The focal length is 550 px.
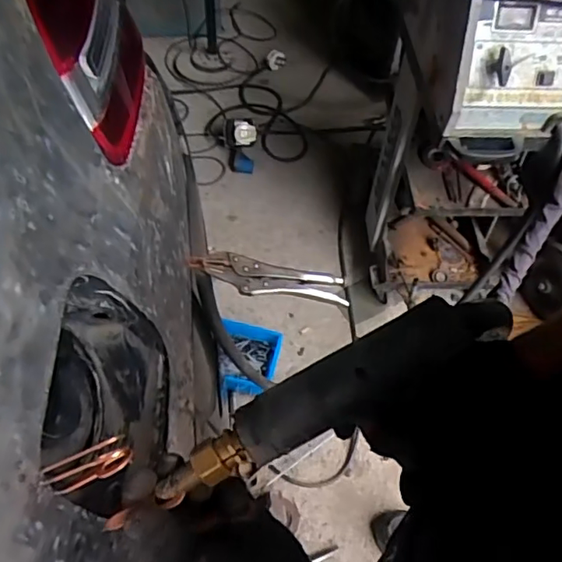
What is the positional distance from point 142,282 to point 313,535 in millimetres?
954

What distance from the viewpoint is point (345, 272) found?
1.73m

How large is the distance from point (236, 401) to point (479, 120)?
88.0cm

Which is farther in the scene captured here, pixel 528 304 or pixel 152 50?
pixel 152 50

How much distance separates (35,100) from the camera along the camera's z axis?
1.679ft

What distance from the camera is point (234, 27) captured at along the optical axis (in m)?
2.45

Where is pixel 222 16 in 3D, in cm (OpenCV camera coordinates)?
(-25.8, -116.2, 242.8)

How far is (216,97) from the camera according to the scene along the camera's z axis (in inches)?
85.22

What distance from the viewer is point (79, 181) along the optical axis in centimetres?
51.9

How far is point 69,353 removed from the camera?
1.723 ft

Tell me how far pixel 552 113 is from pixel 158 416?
0.98 metres

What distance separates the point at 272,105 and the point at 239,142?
314mm

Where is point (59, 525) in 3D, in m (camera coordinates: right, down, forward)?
(-0.146, 0.162, 0.365)

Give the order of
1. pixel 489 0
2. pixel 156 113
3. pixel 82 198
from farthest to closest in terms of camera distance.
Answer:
pixel 489 0, pixel 156 113, pixel 82 198

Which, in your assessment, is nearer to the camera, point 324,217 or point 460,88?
point 460,88

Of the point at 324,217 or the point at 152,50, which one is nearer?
the point at 324,217

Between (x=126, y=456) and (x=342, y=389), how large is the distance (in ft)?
0.50

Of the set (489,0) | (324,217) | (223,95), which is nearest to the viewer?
(489,0)

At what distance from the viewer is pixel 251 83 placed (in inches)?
87.26

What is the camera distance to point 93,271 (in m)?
0.48

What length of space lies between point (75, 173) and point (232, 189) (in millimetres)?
1381

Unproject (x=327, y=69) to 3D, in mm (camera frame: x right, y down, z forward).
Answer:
(188, -859, 2245)

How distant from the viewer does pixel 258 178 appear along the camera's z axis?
1926 mm
